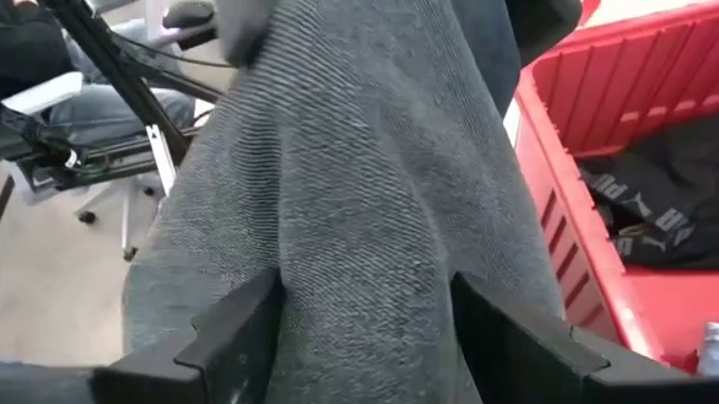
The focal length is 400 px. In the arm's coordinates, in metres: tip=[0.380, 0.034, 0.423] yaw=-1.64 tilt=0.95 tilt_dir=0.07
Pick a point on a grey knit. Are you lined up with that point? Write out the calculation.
Grey knit: at (362, 233)
Spot straight below the gripper: (367, 289)
Gap right in the image ≈ 0.002 m
Gap up in the image ≈ 0.007 m
Image right, in the arm's axes = (cos(yaw), sin(yaw)) = (cos(-1.64), sin(-1.64)) = (-0.069, -0.998)
Image up, in the arm's axes = (-sin(yaw), cos(yaw)) = (0.998, -0.069)
Move = gap right * image right + gap up * image up = 0.002 * (-0.069, -0.998) + 0.007 * (0.998, -0.069) = (0.007, -0.002) m
New position = tip + move = (0.380, 0.034) + (0.007, -0.002) = (0.387, 0.032) m
Distance to move = sqrt(0.007^2 + (-0.002)^2) = 0.007 m
Lined up (within 0.02 m)? 0.007 < 0.02, so yes
